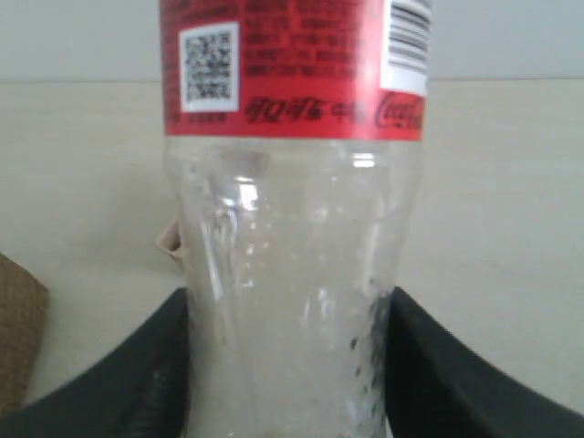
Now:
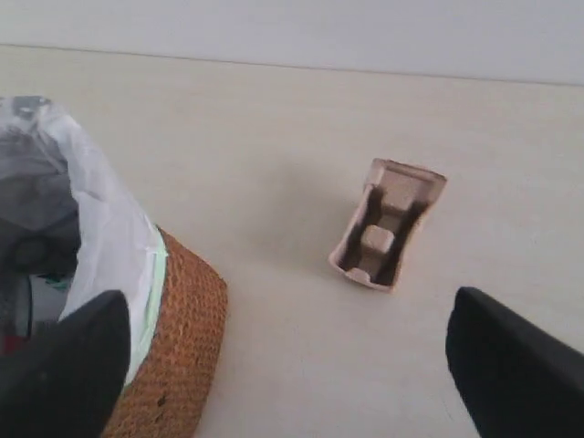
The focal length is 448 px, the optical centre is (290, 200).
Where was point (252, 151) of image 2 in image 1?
[91, 161]
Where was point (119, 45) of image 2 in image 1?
out of view
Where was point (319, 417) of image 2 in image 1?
hidden
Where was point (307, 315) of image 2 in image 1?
[142, 311]
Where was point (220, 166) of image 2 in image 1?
[55, 177]
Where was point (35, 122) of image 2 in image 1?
out of view
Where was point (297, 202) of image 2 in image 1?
[136, 202]
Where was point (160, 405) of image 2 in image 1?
out of view
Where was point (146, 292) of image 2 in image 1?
out of view
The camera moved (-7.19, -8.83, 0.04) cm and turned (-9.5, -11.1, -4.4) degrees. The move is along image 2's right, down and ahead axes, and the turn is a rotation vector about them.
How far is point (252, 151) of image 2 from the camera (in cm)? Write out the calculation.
Match in image 1: (91, 161)
Lens distortion: small
Corrected for the turn = (91, 161) rotated by (9.5, 11.1, 4.4) degrees = (190, 78)
Disparity in y = 78 − 151 = -73 px
Pixels from centre = 78 − 200 = -122 px
Depth = (focal length × move down − pixels from centre × move ahead) / disparity = (448 × (-8.83) − (-122) × 0.04) / (-73) = (-3955.84 − (-4.88)) / (-73) = -3950.96 / (-73) = 54.1 cm
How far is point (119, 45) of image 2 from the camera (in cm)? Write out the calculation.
Match in image 1: out of view, so can't triangulate
Depth by eye ≈ 66.6 cm
